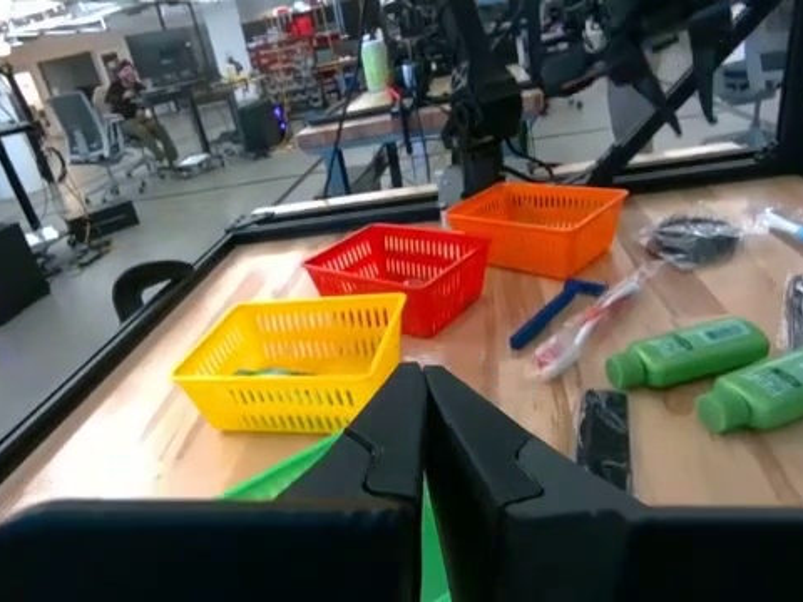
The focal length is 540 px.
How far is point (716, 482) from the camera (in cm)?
27.9
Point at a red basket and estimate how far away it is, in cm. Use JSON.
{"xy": [422, 261], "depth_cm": 54.7}
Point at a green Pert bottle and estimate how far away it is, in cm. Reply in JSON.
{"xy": [760, 398], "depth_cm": 29.5}
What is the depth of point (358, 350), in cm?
44.1
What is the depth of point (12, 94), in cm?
341.0
